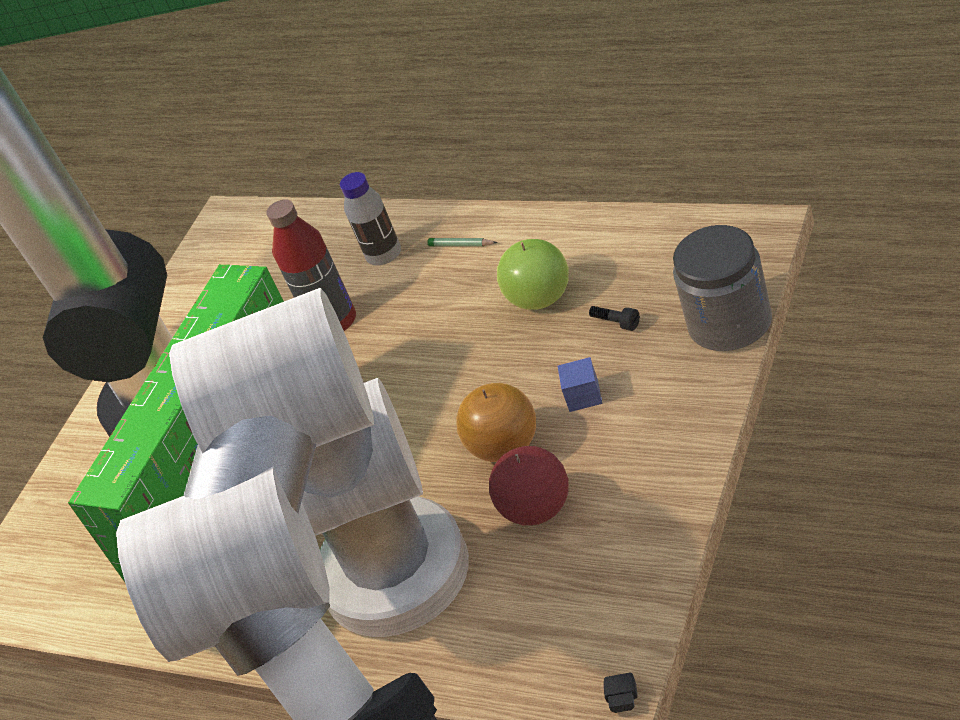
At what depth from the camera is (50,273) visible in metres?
1.582

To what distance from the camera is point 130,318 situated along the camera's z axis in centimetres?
159.9

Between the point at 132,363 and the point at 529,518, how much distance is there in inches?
17.93

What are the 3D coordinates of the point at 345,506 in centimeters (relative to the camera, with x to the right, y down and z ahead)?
(-11.4, 12.4, 136.2)

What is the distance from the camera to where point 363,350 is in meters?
1.749

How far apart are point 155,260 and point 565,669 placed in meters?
0.626

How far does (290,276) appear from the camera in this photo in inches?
67.78

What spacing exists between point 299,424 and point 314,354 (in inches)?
2.09

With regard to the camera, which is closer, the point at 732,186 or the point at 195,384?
the point at 195,384

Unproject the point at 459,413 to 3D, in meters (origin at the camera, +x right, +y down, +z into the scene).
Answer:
(-0.020, 0.052, 1.556)

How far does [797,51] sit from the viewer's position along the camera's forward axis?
10.982 feet

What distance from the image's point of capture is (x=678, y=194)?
313.5cm

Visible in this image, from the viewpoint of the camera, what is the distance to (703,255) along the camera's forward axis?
155.3 cm

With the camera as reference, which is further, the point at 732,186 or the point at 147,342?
the point at 732,186

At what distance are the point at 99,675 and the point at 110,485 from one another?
4.559 ft

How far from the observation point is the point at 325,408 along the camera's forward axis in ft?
3.777

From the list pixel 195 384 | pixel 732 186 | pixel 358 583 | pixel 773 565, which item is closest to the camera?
pixel 195 384

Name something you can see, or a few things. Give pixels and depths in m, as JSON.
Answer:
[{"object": "bolt", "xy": [622, 318], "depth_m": 1.643}]
